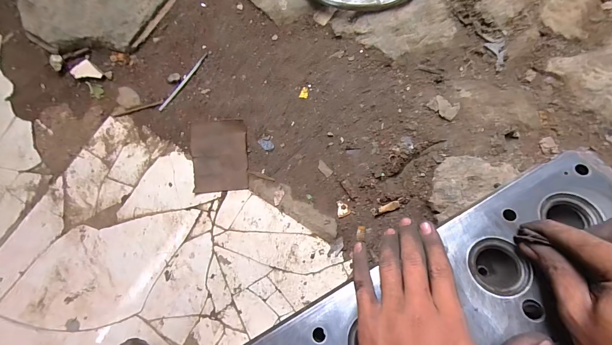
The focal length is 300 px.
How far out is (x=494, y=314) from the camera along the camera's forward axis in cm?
25.3

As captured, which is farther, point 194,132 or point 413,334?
point 194,132

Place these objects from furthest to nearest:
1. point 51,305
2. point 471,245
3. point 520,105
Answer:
point 520,105 → point 51,305 → point 471,245

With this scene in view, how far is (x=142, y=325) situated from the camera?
0.370 meters

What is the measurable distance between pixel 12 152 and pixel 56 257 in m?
0.151

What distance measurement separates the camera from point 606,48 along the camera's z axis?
0.447 m

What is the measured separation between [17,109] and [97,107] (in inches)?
3.94

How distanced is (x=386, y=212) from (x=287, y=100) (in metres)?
0.209

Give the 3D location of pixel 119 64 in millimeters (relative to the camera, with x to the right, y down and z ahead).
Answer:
(-266, -153, 423)

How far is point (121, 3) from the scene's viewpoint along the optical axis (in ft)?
1.369

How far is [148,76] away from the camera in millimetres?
426

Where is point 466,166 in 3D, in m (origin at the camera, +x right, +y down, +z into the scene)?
(0.209, -0.008, 0.388)

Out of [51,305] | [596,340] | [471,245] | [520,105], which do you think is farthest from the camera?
[520,105]

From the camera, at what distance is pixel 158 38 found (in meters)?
0.436

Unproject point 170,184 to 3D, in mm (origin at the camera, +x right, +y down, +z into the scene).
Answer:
(-185, 17, 405)

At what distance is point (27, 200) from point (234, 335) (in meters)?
0.321

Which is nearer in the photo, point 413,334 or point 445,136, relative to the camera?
point 413,334

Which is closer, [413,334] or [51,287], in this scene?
[413,334]

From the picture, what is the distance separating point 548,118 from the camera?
430mm

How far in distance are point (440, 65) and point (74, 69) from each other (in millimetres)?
521

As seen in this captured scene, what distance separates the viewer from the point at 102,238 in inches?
15.30

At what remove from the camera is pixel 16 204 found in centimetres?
41.6

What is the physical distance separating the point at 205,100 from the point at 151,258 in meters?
0.226
